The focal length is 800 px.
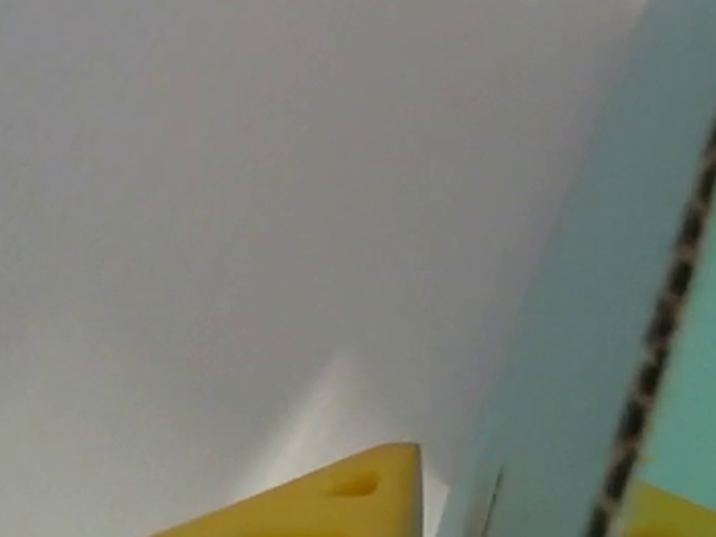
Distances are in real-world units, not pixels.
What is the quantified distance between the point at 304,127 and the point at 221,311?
54mm

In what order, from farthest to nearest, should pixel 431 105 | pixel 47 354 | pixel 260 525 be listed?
1. pixel 431 105
2. pixel 47 354
3. pixel 260 525

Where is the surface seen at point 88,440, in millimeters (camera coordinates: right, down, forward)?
(-63, 40, 203)

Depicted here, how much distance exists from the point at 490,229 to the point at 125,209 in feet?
0.322

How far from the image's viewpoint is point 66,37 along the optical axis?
21.5 centimetres

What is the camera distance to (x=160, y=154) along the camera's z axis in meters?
0.215

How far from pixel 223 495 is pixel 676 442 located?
0.389 ft

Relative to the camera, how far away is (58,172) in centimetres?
21.0

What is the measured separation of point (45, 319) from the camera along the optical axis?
205mm

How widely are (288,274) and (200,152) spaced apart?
0.040 m

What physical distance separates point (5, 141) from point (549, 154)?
0.147 metres

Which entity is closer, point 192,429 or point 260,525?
point 260,525

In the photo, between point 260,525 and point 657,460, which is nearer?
point 260,525

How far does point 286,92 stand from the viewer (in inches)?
8.78

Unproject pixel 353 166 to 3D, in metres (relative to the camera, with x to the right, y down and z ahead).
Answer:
(-0.001, -0.029, 0.223)

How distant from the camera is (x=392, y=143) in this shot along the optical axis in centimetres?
22.6

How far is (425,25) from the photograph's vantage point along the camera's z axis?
23.3 cm

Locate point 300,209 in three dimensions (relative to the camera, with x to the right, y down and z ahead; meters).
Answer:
(-0.015, -0.016, 0.219)

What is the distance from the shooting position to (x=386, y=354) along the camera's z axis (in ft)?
0.713

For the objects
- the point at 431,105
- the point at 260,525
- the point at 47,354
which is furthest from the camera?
the point at 431,105

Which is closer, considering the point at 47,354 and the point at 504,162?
the point at 47,354

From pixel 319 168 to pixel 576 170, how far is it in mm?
77

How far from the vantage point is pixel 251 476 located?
0.208 meters
